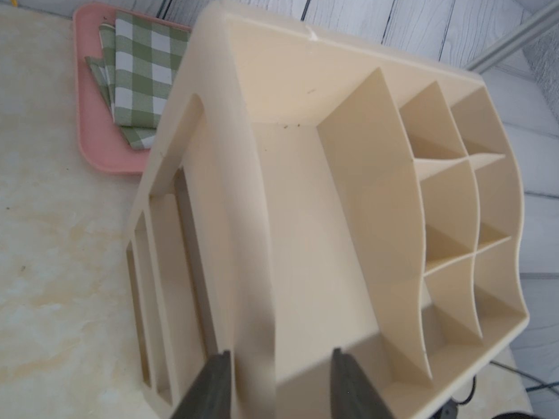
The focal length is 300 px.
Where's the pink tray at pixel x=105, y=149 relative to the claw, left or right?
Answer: left
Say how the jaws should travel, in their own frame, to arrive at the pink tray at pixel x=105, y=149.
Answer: left: 18.3 cm, then down: 2.3 cm, then forward: 25.4 cm
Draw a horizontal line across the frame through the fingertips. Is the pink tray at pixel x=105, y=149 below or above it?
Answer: above
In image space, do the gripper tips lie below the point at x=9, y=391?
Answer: no
